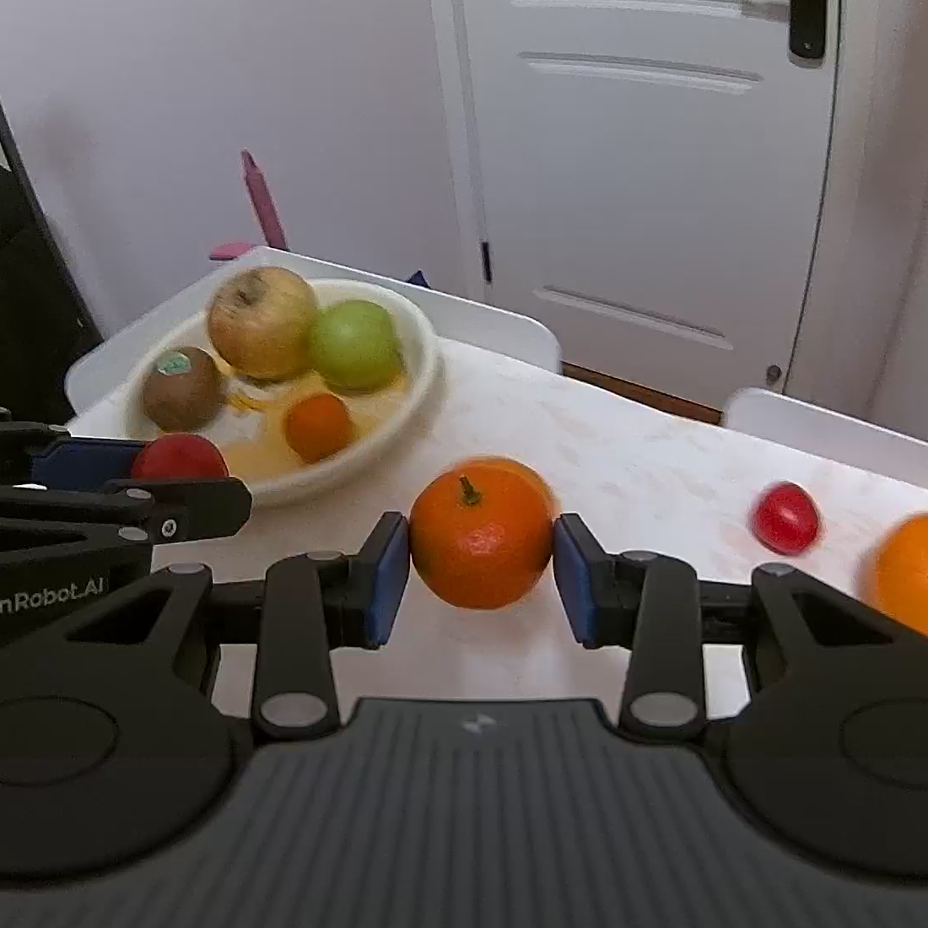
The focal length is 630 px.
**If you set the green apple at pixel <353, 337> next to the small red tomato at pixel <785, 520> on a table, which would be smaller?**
the small red tomato

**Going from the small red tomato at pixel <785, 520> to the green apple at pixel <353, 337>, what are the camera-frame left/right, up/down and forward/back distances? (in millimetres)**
left 207 mm; up 87 mm; forward 97 mm

